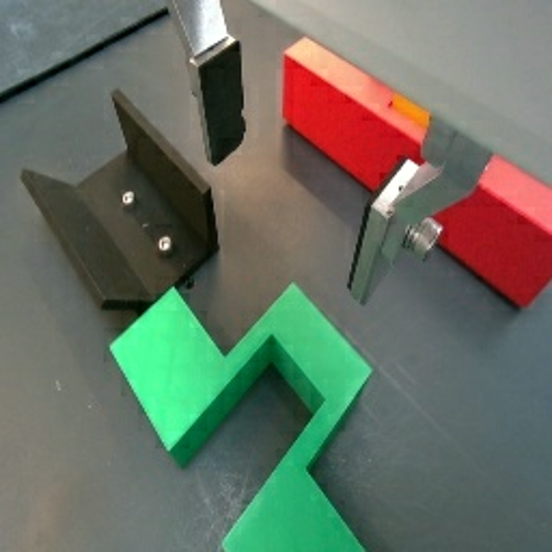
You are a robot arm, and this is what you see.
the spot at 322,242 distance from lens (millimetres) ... 262
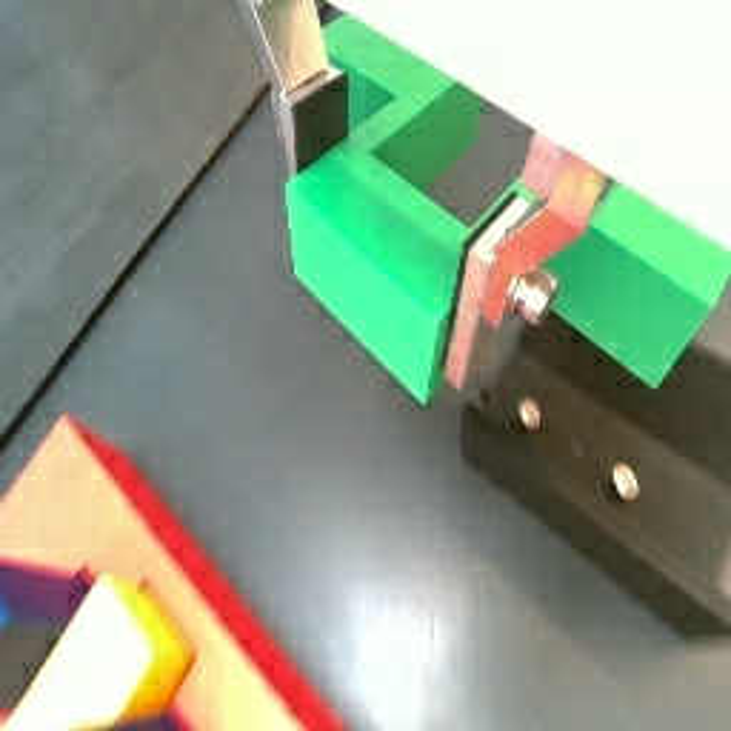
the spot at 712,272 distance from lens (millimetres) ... 134
